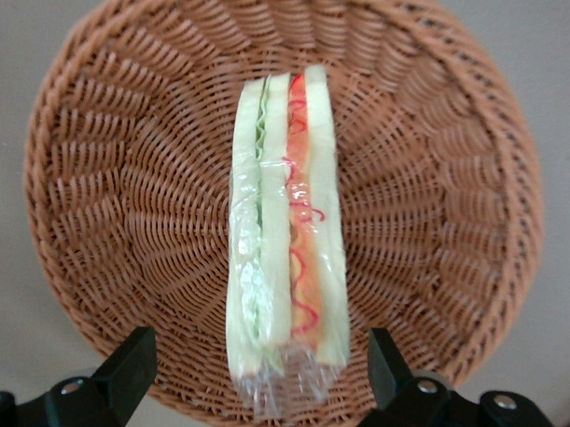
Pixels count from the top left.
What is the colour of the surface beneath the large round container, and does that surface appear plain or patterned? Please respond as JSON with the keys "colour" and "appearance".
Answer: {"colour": "grey", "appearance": "plain"}
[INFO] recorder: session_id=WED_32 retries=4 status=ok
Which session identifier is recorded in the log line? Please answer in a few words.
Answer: WED_32
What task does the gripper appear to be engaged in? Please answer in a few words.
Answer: Picking up or placing a sandwich
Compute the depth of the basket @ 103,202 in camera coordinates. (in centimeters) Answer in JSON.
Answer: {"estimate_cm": 25.1}
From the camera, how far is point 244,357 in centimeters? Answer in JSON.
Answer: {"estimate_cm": 13.7}
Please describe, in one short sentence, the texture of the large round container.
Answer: It has a woven wicker texture with strands radiating from the centre.
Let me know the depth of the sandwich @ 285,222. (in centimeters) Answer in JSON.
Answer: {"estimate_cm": 15.1}
